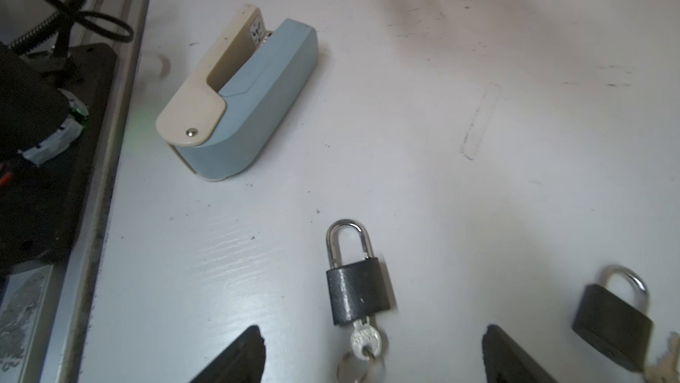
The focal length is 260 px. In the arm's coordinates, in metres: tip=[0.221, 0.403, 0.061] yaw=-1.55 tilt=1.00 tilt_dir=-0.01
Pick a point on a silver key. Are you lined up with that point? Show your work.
Silver key: pixel (366, 342)
Spot straight below the gripper: (367, 344)
Gap right in the image ≈ -0.001 m
Gap up in the image ≈ 0.001 m
Image right, in the arm's axes = (cos(yaw), sin(yaw)) = (cos(-1.55), sin(-1.55)) = (0.021, -1.000)
Image up, in the arm's axes = (-sin(yaw), cos(yaw)) = (1.000, 0.021)
Move = gap right × image right + gap up × image up = -0.001 × (0.021, -1.000) + 0.001 × (1.000, 0.021) = (0.001, 0.001) m
Target = tip + move = (0.221, 0.403) + (0.001, 0.001) = (0.222, 0.404) m
Distance to move = √(0.001² + 0.001²) = 0.001 m
Lined up (within 0.02 m)? 0.001 < 0.02, so yes
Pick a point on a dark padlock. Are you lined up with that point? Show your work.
Dark padlock: pixel (612, 324)
Spot straight below the gripper: (367, 344)
Gap right in the image ≈ 0.131 m
Gap up in the image ≈ 0.006 m
Image right, in the arm's axes = (cos(yaw), sin(yaw)) = (cos(-1.55), sin(-1.55)) = (0.021, -1.000)
Image up, in the arm's axes = (-sin(yaw), cos(yaw)) = (1.000, 0.021)
Move = gap right × image right + gap up × image up = 0.131 × (0.021, -1.000) + 0.006 × (1.000, 0.021) = (0.009, -0.131) m
Target = tip + move = (0.221, 0.403) + (0.009, -0.131) = (0.230, 0.272) m
Distance to move = √(0.009² + (-0.131)²) = 0.131 m
Lined up (within 0.02 m)? 0.131 ≥ 0.02, so no
